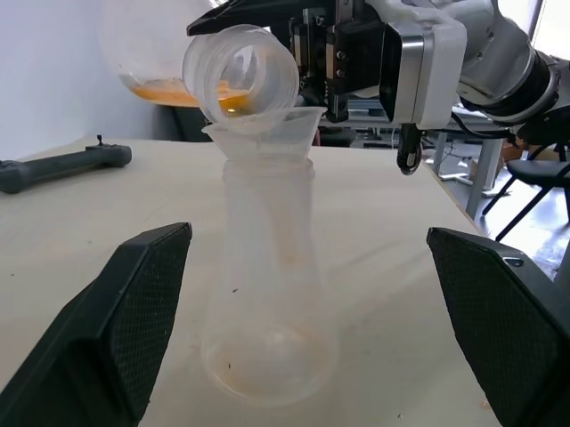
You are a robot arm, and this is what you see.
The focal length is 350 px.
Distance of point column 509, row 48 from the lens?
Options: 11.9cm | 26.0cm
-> 26.0cm
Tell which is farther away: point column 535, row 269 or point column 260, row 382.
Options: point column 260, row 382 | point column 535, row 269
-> point column 260, row 382
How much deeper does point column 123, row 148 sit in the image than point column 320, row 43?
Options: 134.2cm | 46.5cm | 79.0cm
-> 46.5cm
